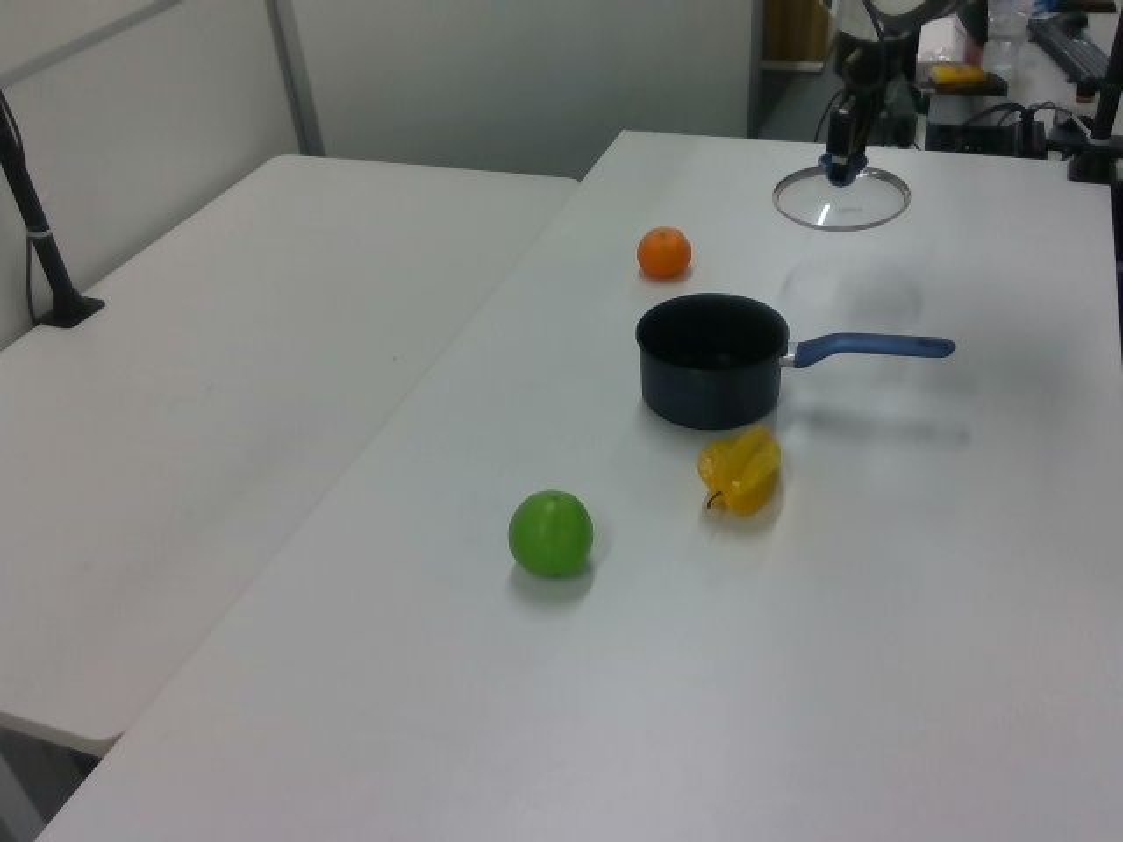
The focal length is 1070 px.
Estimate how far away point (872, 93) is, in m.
1.28
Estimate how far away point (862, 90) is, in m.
1.24
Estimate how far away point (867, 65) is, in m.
1.22
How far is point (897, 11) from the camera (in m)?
1.05
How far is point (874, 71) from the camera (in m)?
1.22
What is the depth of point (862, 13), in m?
1.18
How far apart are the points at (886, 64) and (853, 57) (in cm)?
3.8
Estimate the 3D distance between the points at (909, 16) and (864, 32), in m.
0.14
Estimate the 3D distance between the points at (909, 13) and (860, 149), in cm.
30.8
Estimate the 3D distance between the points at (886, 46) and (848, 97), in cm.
6.8
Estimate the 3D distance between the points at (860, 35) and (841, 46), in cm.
3.8
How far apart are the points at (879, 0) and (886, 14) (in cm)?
1.6
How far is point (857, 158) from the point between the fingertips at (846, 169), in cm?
2.9
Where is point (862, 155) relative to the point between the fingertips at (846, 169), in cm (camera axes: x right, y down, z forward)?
2.2, -2.0, 0.9
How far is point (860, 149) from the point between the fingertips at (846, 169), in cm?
3.3
